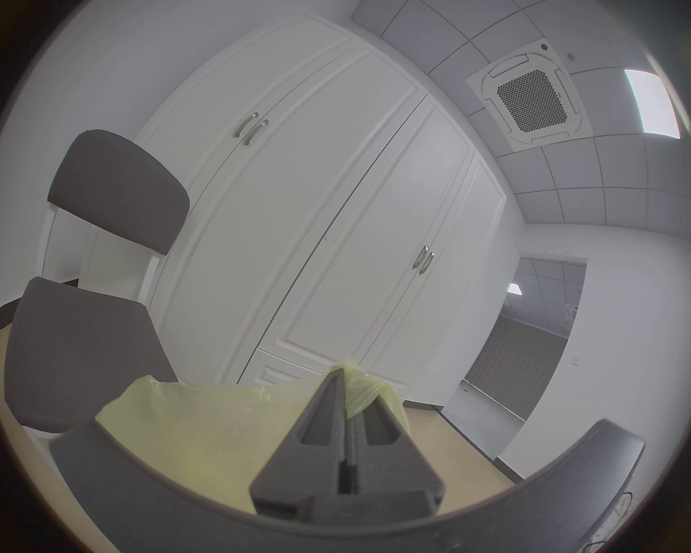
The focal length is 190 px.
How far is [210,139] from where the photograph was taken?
1.388 feet

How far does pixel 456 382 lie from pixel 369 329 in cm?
210.6

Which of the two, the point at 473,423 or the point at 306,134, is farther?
the point at 473,423

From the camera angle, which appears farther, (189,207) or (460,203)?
(460,203)

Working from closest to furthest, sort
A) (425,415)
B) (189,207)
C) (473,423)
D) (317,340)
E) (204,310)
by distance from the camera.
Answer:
(189,207), (204,310), (317,340), (425,415), (473,423)

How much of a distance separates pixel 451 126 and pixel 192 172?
1.118 m

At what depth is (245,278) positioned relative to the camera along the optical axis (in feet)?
1.774

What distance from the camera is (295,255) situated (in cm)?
58.0

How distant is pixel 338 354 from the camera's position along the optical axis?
691 mm

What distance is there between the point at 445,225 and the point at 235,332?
3.048 ft

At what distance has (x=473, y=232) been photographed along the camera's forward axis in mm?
822

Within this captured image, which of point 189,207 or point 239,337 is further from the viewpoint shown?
point 239,337

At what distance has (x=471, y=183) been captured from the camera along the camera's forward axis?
0.775 metres

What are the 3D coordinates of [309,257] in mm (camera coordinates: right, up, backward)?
(-116, 64, -596)

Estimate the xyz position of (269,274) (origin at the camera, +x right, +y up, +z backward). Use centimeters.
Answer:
(-24.1, 0.8, -56.3)

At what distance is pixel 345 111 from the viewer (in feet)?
1.770

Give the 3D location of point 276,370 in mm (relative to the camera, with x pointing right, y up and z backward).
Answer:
(-252, -343, -619)

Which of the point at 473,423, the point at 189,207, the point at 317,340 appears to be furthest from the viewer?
the point at 473,423

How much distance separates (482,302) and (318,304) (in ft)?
6.619

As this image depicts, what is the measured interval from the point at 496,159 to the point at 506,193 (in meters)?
0.425

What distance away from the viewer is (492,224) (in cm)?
87.2

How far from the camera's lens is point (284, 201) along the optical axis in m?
0.539

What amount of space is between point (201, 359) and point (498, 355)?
7.496 metres
